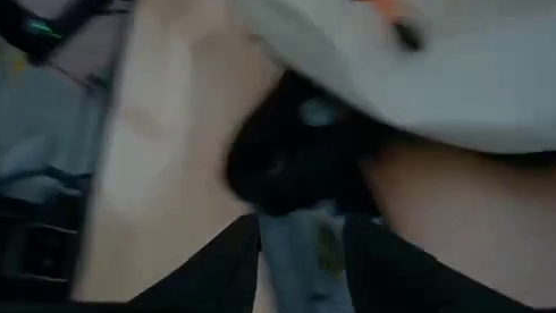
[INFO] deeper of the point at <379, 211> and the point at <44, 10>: The point at <44, 10>
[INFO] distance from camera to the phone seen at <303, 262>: 19 cm
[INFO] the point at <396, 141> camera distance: 20 cm
